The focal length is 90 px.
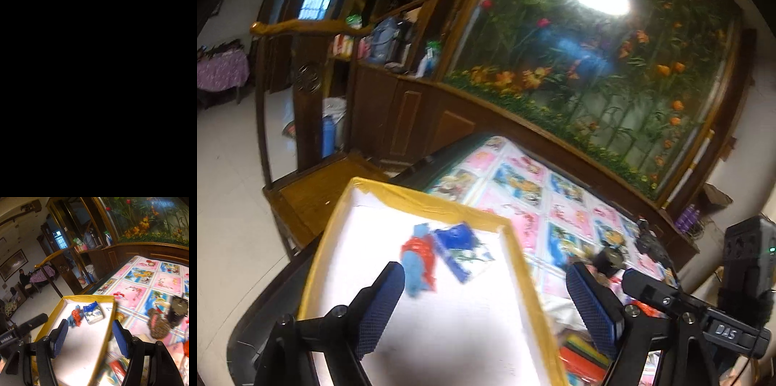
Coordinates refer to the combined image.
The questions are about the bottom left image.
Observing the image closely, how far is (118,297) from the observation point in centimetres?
34.4

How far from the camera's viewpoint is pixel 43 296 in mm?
2805

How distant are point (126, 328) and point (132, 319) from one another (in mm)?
35

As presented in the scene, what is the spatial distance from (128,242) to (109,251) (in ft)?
1.23

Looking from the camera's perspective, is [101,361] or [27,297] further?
[27,297]

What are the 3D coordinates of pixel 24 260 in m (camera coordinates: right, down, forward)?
(-3.623, -1.688, 3.382)

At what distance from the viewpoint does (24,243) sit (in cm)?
308.3

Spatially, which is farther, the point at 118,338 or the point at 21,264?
the point at 21,264

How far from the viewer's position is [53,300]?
2235 mm

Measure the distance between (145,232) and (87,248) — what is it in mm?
1202

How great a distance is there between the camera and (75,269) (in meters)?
3.65

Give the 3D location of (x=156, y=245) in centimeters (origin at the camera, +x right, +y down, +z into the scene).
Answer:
(80.5, -60.6, 84.0)

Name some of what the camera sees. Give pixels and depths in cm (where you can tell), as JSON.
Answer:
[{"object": "bench", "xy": [164, 284], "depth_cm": 29.6}, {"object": "dark pouch", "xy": [178, 310]}]

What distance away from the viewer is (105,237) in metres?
1.39

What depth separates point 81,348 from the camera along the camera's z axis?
222mm

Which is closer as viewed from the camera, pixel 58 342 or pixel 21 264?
pixel 58 342

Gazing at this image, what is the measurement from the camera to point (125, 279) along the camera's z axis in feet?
1.34

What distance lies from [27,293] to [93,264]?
3.24m
